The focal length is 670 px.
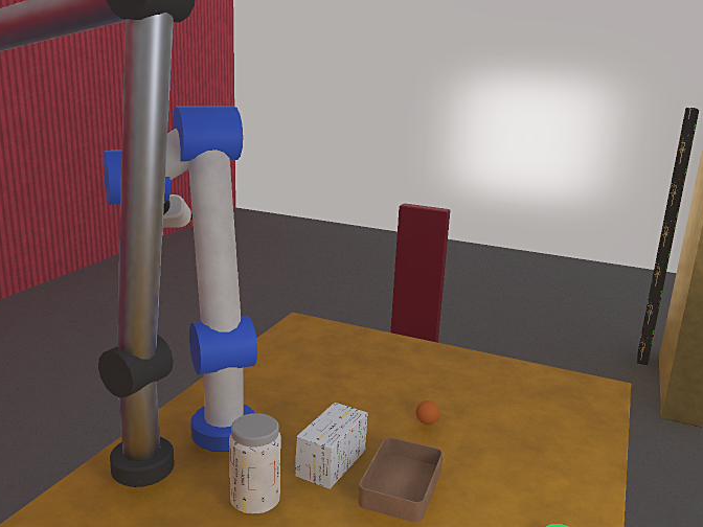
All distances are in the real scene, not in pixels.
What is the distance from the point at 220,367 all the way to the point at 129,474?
0.207m

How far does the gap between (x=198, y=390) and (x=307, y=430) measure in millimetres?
337

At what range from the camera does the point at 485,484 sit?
1.059 m

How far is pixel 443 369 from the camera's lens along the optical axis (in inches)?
56.27

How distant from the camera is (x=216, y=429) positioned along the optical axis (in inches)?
43.64

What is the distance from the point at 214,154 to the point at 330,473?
523mm

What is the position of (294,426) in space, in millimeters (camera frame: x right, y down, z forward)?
(-102, 291, 1193)

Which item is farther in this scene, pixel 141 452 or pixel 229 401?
pixel 229 401

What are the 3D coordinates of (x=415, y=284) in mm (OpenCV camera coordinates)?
(252, 84, 2623)

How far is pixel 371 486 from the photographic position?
1.035 m

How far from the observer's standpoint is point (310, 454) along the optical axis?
102.8cm

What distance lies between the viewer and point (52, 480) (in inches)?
93.42

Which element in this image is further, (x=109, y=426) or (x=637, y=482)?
(x=109, y=426)

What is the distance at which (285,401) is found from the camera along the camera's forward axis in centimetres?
127.4

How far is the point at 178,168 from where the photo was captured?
105.4cm

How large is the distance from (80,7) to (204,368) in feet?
1.803

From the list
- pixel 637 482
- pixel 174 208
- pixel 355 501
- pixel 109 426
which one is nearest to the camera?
pixel 355 501
